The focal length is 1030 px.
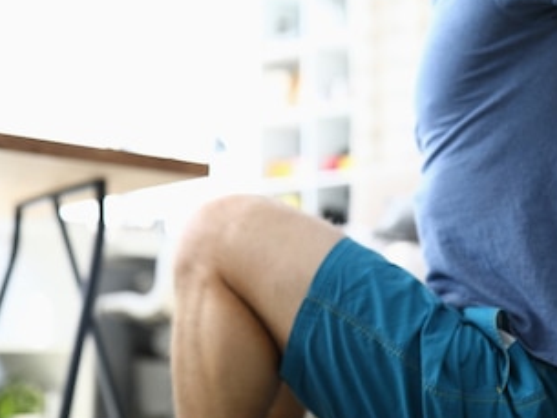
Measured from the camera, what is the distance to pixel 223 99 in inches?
219

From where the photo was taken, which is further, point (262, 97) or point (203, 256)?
point (262, 97)

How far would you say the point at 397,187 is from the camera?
291 cm

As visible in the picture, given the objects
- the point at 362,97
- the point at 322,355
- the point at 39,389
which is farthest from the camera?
the point at 362,97

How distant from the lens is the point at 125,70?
4.97m

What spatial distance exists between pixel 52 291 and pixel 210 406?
2316 mm

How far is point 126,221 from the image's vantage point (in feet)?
14.2

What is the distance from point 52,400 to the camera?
3.34 metres

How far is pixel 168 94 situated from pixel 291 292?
166 inches

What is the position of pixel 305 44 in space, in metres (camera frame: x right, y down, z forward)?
(0.13, -0.77, 4.78)

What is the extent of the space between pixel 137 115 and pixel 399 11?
4.69 ft

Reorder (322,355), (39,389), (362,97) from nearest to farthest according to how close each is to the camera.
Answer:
(322,355), (39,389), (362,97)

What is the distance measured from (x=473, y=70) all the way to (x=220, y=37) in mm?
4595

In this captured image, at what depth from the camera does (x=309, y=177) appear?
15.4ft

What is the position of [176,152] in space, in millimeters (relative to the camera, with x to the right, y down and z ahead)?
(-509, -283, 5161)

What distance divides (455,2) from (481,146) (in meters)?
0.17

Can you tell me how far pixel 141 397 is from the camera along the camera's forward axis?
3996mm

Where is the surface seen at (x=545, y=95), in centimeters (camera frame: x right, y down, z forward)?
(30, -13, 114)

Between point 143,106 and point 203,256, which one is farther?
point 143,106

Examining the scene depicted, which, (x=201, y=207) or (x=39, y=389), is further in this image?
(x=39, y=389)

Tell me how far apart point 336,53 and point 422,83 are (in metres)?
3.67

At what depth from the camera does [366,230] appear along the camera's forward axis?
9.31ft

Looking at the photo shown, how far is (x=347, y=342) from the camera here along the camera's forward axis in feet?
3.54
